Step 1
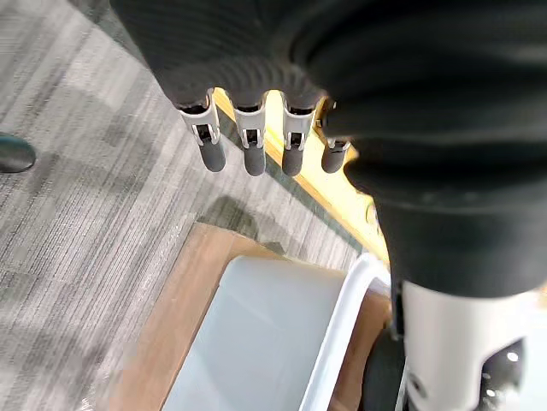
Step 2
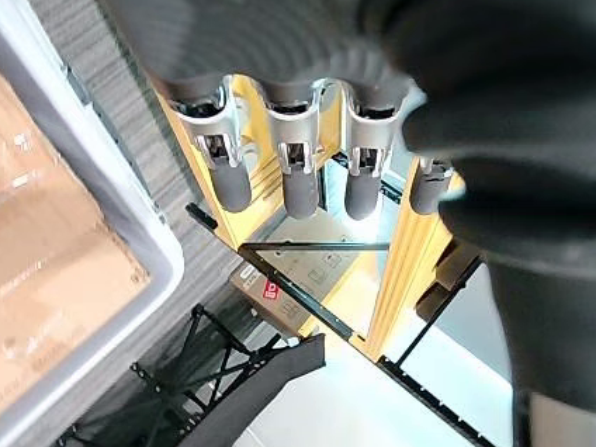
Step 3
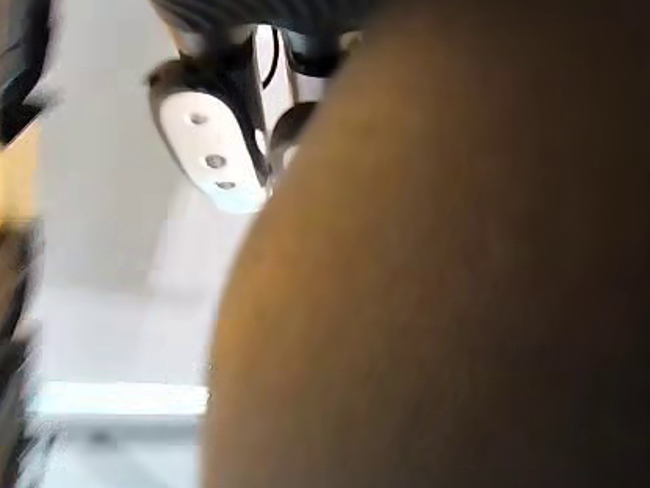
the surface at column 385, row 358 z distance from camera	52 mm
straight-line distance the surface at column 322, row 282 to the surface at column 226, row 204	79 mm
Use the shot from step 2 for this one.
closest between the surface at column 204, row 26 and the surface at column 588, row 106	The surface at column 588, row 106
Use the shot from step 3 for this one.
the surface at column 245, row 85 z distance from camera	101 mm
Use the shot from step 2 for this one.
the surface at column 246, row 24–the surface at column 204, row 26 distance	8 mm
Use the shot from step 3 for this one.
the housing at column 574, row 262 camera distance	42 mm
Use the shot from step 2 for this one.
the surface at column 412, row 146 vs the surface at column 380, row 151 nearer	The surface at column 412, row 146
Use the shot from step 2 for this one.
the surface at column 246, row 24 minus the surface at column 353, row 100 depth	-35 mm
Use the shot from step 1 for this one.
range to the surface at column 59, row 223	465 mm
